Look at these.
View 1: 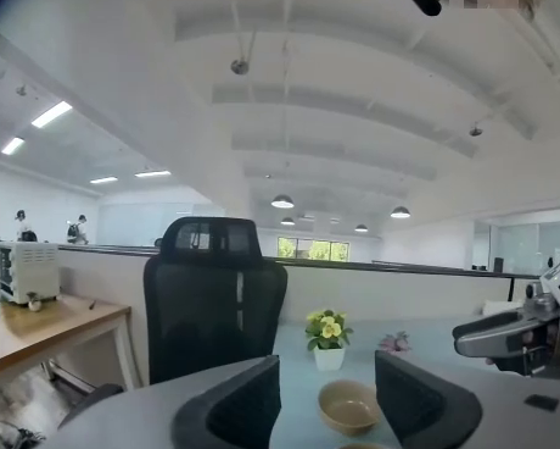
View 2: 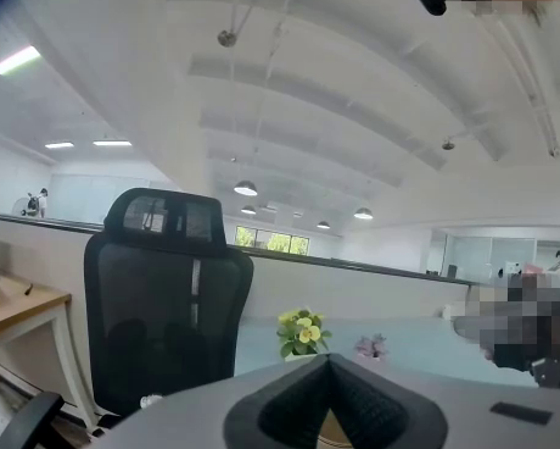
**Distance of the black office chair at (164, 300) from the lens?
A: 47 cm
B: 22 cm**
A

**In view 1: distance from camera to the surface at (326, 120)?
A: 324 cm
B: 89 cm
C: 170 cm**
A

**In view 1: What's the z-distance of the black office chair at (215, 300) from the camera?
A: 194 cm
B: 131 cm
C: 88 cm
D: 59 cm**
D

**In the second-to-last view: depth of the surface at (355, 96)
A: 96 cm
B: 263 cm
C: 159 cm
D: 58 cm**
B

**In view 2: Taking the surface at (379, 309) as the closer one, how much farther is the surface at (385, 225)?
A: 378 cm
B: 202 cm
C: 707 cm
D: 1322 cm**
A

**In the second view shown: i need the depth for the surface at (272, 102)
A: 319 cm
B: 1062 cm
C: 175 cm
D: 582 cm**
A

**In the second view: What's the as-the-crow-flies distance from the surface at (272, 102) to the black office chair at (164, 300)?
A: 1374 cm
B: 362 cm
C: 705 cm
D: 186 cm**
B

